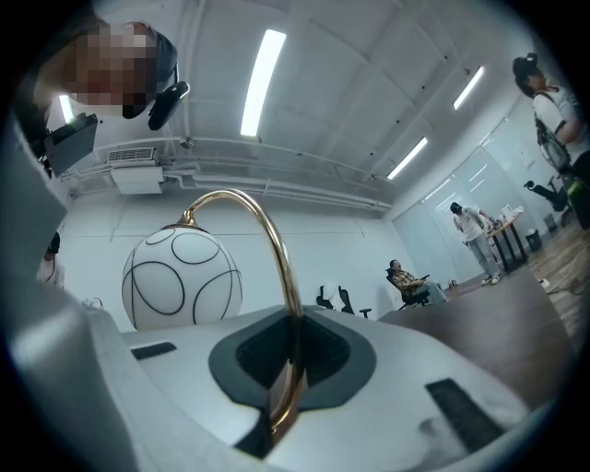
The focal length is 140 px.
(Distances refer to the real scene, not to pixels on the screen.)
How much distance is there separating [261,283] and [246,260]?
0.401 m

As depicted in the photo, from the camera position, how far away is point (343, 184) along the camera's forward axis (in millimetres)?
3607

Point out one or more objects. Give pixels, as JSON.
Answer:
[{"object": "globe", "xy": [182, 277]}, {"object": "stem", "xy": [277, 250]}]

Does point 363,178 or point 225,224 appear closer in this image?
point 225,224

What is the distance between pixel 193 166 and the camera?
5.595 feet

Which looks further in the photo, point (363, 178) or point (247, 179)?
point (363, 178)

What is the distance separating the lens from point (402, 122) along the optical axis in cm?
214.9

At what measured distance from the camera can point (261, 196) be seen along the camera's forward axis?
105.56 inches

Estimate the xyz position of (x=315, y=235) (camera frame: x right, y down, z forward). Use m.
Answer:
(0.384, 0.039, 2.676)

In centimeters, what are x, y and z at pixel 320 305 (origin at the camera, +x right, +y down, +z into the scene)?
(35.8, 106.3, 189.2)

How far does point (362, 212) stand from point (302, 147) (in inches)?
96.19

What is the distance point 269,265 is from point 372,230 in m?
2.947

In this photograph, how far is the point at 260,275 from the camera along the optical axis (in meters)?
1.923

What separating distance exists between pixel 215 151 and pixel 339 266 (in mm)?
3182

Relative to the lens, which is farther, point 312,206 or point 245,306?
point 312,206

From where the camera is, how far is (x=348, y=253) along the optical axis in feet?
9.037

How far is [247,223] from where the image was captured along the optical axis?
7.426 ft

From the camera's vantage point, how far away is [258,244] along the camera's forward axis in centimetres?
215.0
